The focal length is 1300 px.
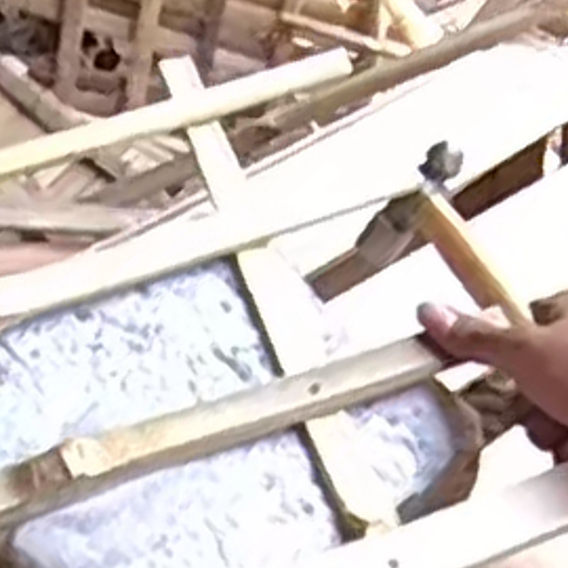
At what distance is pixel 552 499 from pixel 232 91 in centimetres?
29.9

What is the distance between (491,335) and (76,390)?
18.9cm

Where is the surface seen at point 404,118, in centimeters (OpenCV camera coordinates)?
(9.1, -12.4, 97.0)

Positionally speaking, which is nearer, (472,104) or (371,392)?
(371,392)

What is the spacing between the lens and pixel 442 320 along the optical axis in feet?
1.958

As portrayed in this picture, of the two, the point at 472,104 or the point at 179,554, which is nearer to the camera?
the point at 179,554

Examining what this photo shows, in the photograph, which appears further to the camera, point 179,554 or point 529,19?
point 529,19

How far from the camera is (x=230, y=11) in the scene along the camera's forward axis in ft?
4.259

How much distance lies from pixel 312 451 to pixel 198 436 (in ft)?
0.164

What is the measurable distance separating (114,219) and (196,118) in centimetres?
41.0

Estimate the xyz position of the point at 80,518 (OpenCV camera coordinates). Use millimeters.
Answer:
(-84, 96, 561)

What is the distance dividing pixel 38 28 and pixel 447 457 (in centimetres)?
93.5

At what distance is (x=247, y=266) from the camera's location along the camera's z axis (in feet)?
2.129

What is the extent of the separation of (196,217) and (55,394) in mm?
122

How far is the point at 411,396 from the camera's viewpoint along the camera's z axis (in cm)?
60.0

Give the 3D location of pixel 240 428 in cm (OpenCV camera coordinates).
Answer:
(-1.8, 6.2, 58.1)

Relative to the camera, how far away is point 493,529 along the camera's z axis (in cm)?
54.2

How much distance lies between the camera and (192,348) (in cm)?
62.3

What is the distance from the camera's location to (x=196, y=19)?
1310mm

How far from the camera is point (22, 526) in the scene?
561 millimetres

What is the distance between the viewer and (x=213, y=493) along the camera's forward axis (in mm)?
571
